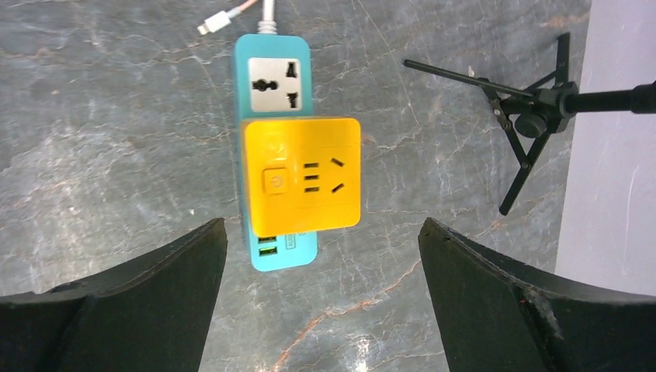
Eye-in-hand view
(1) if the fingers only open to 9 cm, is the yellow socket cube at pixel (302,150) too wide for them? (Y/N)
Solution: N
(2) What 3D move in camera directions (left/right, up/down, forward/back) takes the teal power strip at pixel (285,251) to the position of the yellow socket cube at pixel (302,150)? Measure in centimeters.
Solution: Right 1.7 cm, up 6.4 cm, back 7.1 cm
